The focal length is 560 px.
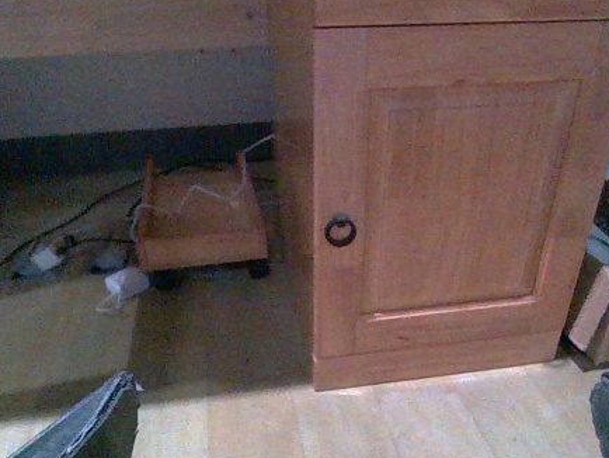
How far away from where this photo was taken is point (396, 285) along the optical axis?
0.774 metres

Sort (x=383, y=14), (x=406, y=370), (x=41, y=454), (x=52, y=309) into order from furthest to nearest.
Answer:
(x=52, y=309), (x=406, y=370), (x=383, y=14), (x=41, y=454)

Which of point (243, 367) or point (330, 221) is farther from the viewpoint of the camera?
point (243, 367)

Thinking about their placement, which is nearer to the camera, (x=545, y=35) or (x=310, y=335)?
(x=545, y=35)

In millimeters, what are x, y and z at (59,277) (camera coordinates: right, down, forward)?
(-536, 107, 1226)

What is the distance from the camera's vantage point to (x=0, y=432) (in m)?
0.807

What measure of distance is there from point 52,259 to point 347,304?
2.663 ft

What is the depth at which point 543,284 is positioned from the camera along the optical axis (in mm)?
811

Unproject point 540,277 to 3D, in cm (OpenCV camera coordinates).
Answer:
(34.6, 7.1, 80.7)

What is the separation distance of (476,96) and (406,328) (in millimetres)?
331

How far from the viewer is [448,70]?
660 mm

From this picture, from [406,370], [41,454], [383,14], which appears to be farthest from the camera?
[406,370]

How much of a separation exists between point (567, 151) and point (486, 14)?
21.9cm

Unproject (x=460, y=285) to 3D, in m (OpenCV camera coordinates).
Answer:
(0.224, 0.082, 0.791)

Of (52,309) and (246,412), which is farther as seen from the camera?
(52,309)

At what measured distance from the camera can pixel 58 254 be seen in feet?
4.204

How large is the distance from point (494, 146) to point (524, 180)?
69 mm

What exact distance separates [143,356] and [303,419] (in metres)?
0.320

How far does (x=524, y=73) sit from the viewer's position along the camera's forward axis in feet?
2.217

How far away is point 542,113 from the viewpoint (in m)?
0.700

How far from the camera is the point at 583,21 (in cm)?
65.8

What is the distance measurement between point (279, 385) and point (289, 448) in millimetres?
136

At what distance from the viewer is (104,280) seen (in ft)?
3.975
